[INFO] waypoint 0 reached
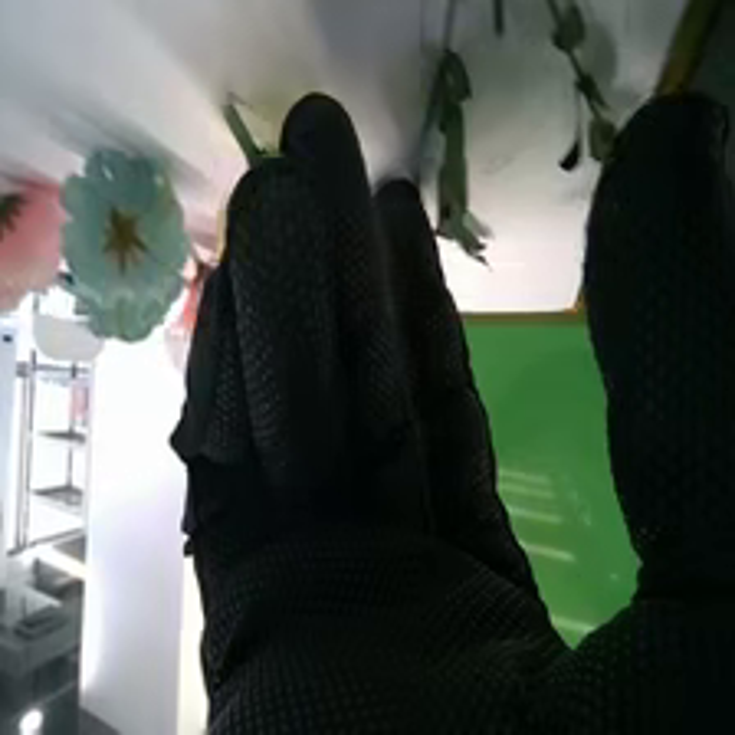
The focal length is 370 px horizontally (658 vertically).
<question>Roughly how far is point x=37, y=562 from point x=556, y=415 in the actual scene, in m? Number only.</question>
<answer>5.1</answer>
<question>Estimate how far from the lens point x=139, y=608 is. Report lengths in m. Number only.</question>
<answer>2.7</answer>
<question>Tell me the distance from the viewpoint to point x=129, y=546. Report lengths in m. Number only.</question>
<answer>2.8</answer>
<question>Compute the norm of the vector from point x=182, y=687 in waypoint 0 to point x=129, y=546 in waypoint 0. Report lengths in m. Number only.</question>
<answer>0.7</answer>
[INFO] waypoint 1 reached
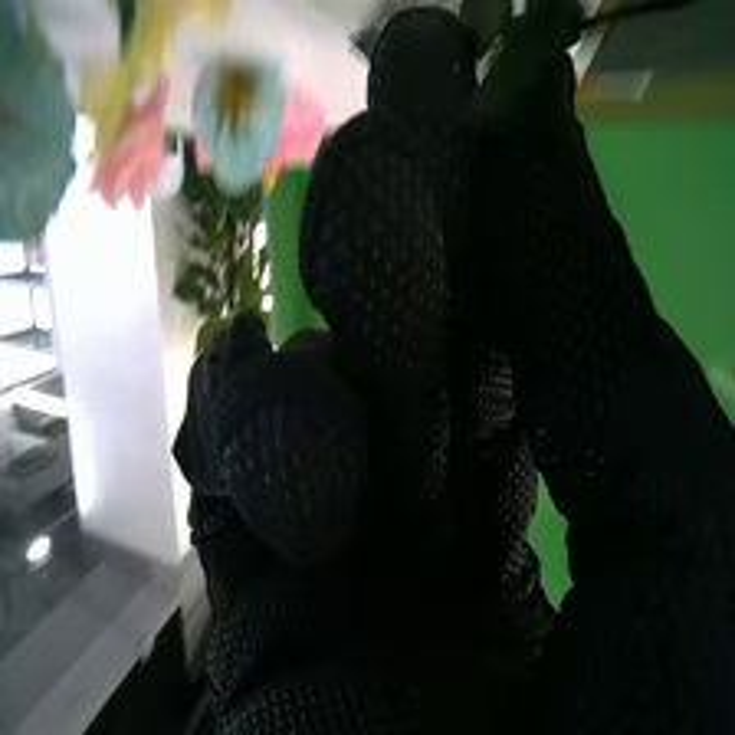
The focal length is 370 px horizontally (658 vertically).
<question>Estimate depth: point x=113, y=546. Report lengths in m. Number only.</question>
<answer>3.0</answer>
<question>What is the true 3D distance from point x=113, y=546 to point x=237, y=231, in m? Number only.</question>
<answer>1.8</answer>
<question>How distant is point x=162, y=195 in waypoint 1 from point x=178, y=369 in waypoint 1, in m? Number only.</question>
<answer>0.7</answer>
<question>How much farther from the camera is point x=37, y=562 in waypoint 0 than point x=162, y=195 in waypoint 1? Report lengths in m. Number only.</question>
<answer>1.5</answer>
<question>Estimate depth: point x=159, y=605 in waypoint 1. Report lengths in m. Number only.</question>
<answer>2.8</answer>
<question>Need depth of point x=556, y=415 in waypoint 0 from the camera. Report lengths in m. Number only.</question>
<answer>1.1</answer>
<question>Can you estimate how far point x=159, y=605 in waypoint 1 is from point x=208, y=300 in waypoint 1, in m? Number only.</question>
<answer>1.4</answer>
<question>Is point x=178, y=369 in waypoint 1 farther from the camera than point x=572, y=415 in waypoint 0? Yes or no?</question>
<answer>Yes</answer>
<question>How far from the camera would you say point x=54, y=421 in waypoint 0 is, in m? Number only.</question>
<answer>3.9</answer>
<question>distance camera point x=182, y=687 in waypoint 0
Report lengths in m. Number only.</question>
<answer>2.7</answer>
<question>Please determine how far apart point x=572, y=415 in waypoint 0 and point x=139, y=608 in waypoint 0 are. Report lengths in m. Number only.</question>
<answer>3.0</answer>
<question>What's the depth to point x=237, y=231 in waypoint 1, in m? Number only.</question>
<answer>2.9</answer>
